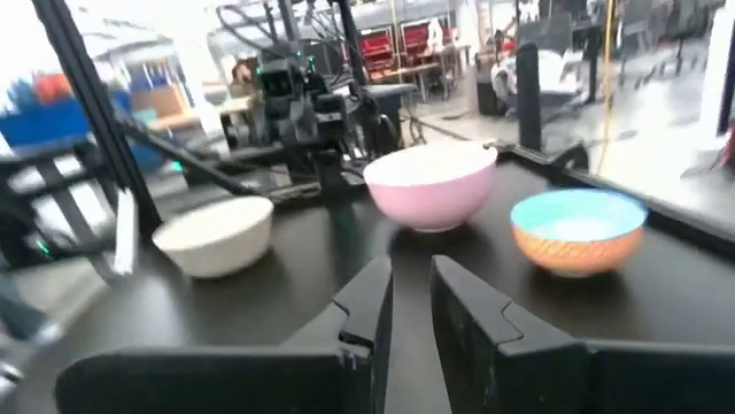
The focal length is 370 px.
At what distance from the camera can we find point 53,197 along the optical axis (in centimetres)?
70.3

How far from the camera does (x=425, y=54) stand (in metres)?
3.877

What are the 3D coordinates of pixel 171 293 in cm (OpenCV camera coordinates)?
(-26.3, 11.3, 49.6)

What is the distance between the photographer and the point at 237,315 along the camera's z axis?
0.424m

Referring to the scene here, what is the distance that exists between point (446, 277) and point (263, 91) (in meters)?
0.525

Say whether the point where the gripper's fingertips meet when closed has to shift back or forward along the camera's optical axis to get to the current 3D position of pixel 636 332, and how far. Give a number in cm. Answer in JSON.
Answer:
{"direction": "forward", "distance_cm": 18.8}

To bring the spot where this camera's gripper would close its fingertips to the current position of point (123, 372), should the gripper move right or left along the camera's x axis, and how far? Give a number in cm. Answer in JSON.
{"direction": "left", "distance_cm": 3.4}

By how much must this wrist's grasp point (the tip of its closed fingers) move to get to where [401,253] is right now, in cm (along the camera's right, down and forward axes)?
(3.2, 4.0, 37.8)

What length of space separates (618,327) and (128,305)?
0.554 meters

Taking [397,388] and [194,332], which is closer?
[397,388]

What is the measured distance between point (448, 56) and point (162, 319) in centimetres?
408.0

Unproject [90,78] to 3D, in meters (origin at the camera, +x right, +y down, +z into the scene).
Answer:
(-0.423, -0.197, 0.561)

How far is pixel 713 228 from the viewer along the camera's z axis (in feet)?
1.258

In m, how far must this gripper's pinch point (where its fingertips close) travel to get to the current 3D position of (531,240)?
0.296

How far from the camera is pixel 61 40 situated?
20.83 inches

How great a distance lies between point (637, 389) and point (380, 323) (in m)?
0.042

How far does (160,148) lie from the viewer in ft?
2.197

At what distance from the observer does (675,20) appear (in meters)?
3.494

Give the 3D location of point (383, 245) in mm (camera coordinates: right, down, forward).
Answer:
(20, 50, 517)

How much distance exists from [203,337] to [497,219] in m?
0.400

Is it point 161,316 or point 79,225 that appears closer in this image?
point 161,316

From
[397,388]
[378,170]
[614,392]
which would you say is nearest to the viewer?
[614,392]

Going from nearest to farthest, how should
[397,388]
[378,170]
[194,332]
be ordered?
1. [397,388]
2. [194,332]
3. [378,170]

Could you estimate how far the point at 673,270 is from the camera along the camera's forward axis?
36.0cm

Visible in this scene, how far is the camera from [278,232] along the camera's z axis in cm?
62.4

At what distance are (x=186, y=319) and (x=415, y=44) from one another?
12.781 feet

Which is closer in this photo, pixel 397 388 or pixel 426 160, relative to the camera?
pixel 397 388
